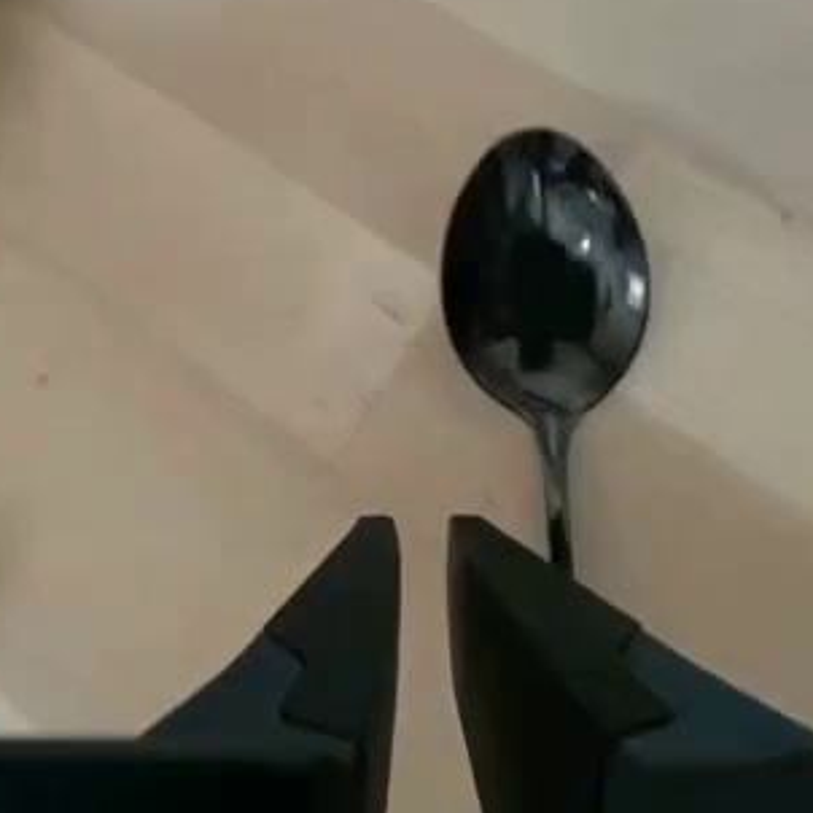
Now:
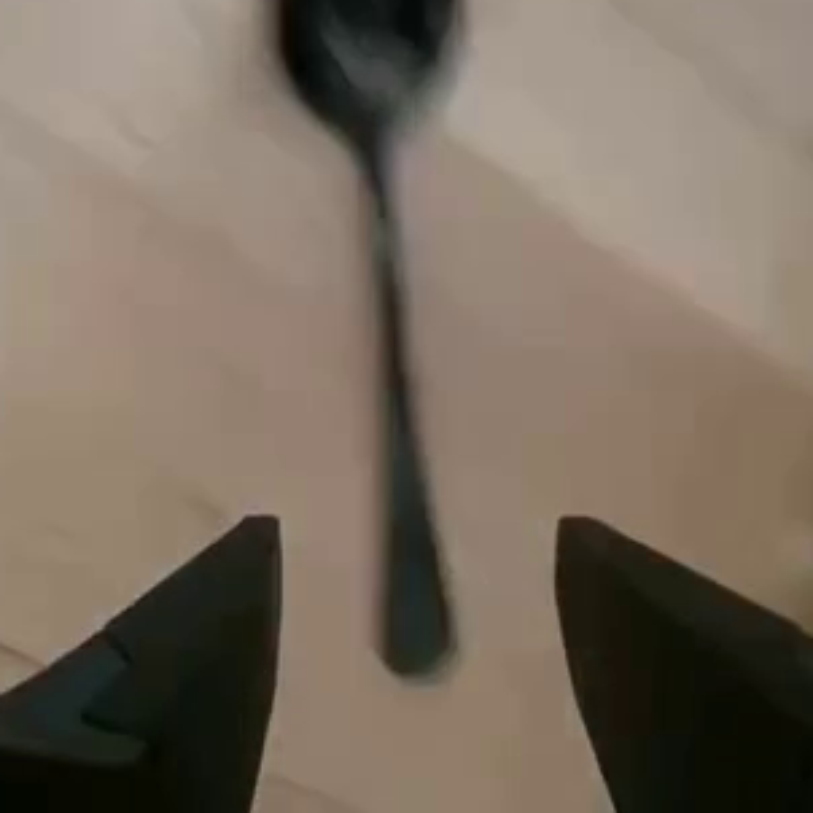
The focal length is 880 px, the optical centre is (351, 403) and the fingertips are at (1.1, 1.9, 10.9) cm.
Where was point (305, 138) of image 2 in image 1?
[485, 413]
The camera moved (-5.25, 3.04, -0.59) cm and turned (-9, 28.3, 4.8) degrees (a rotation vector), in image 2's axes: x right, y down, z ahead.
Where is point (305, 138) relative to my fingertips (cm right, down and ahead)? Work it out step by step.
Match in image 1: (485, 413)
Lens distortion: small
Corrected for the turn = (485, 413) rotated by (9, -28.3, -4.8) degrees = (30, 275)
Shift in x = 30 - 305 = -275 px
Pixels from centre = 30 - 351 = -321 px
Depth = (focal length · move right - pixels from centre · move ahead) / shift = (880 · (-5.25) - (-321) · (-0.59)) / (-275) = (-4620 - 189.39) / (-275) = -4809.39 / (-275) = 17.5 cm
Right of the camera = (x - centre x) · depth / focal length = (305 - 351) · 17.5 / 880 = -0.9 cm
Down from the camera = (y - centre y) · depth / focal length = (138 - 403) · 17.5 / 880 = -5.3 cm
From the fingertips = (right, down, depth) - fingertips = (-0.9, -5.3, 17.5) - (1.1, 1.9, 10.9) = (-2.0, -7.2, 6.6) cm
Would the fingertips close on that exact spot? no
